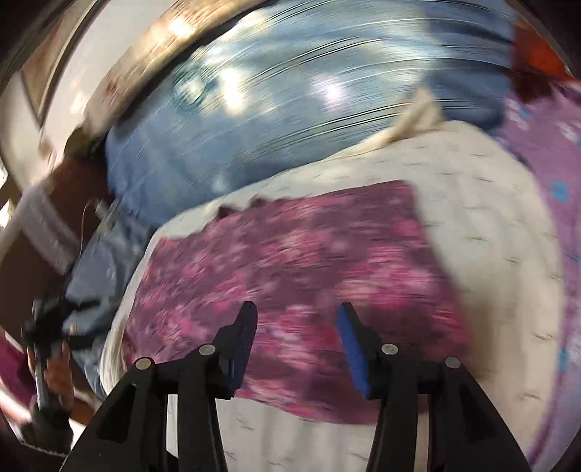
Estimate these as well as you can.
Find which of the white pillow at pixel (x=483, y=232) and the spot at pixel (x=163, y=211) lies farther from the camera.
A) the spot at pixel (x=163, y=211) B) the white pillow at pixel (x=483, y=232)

A

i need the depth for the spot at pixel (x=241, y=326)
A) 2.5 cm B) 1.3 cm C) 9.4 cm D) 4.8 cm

C

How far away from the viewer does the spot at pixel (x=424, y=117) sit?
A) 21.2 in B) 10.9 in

B

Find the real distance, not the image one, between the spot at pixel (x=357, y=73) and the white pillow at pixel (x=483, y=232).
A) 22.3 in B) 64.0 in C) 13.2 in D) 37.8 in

C

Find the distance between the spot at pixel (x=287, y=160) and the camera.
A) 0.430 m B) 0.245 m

A

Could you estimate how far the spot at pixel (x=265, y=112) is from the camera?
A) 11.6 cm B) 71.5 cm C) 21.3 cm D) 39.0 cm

D

